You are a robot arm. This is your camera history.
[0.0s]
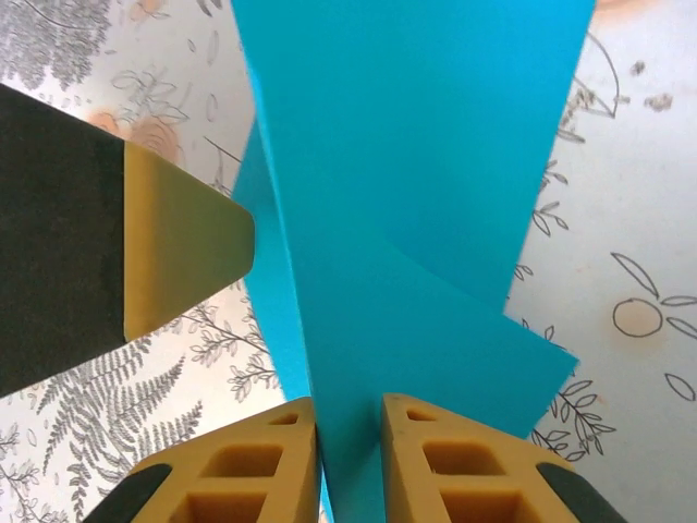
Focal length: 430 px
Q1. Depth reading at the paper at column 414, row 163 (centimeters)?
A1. Around 10.9 centimeters

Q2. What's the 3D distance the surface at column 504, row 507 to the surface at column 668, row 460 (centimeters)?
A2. Around 4.6 centimeters

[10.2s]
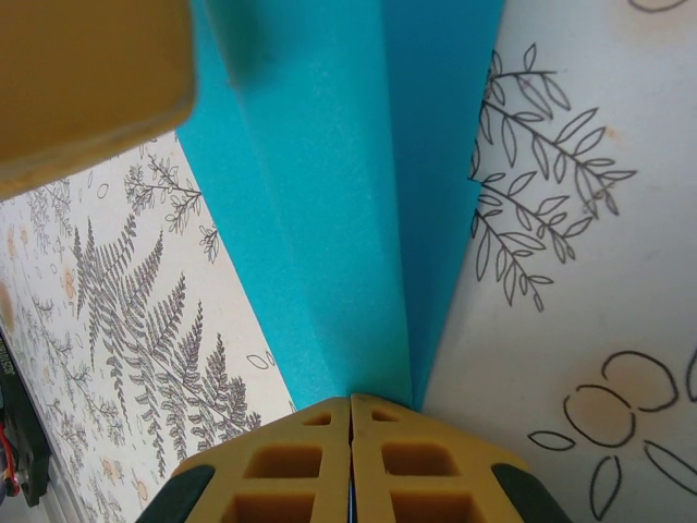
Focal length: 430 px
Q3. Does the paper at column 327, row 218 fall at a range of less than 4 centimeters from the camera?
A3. No

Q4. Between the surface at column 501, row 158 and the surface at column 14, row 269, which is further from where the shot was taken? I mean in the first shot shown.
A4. The surface at column 501, row 158

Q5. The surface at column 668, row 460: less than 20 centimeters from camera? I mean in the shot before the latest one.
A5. Yes

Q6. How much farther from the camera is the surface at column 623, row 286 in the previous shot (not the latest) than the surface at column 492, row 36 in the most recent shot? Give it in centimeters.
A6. 2.4 centimeters

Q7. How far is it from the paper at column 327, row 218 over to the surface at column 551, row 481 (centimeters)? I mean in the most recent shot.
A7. Around 5.8 centimeters

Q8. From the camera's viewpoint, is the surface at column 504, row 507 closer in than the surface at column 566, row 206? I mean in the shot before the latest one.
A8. Yes

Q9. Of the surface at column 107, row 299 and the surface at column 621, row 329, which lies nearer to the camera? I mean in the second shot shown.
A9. The surface at column 621, row 329

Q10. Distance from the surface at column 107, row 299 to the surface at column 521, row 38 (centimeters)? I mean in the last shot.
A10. Around 18.7 centimeters

